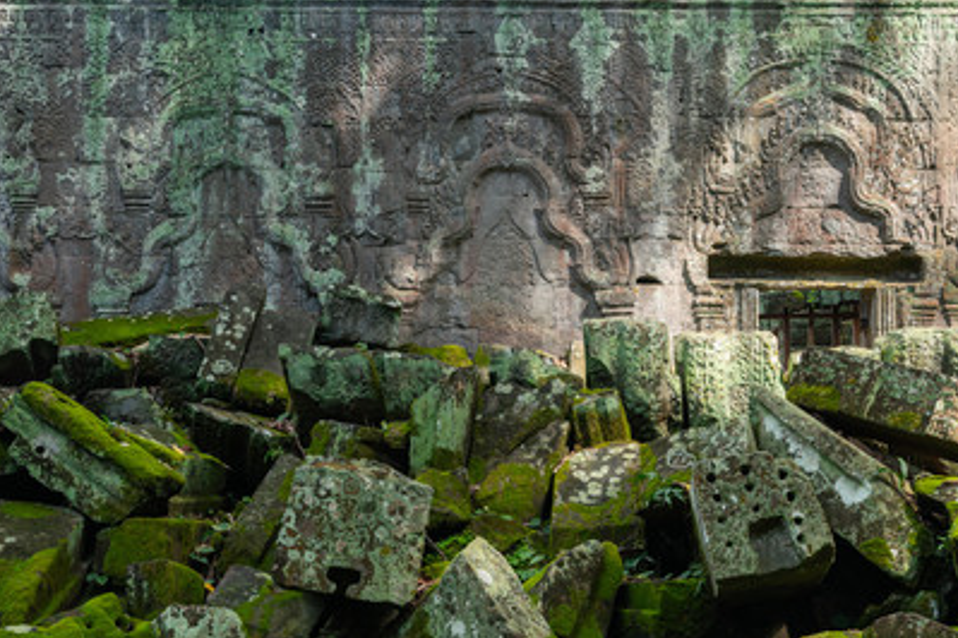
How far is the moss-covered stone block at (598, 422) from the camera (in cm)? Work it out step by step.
Endpoints: (572, 423), (629, 423)
True size ≈ 22.8 cm
Size in the image = 629 − 572 = 57 px
Focal length ≈ 1300 px
Distance from the camera = focal length × true size ÷ size in the image = 1300 × 22.8 ÷ 57 = 520.0 cm
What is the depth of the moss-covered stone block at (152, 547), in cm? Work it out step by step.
Endpoints: (98, 559), (211, 527)
True size ≈ 39.7 cm
Size in the image = √((211 − 98)² + (559 − 527)²) = 117 px
Distance from the camera = focal length × true size ÷ size in the image = 1300 × 39.7 ÷ 117 = 441.1 cm
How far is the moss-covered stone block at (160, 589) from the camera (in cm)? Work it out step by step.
Endpoints: (123, 589), (208, 589)
True size ≈ 26.7 cm
Size in the image = 208 − 123 = 85 px
Distance from the camera = focal length × true size ÷ size in the image = 1300 × 26.7 ÷ 85 = 408.4 cm
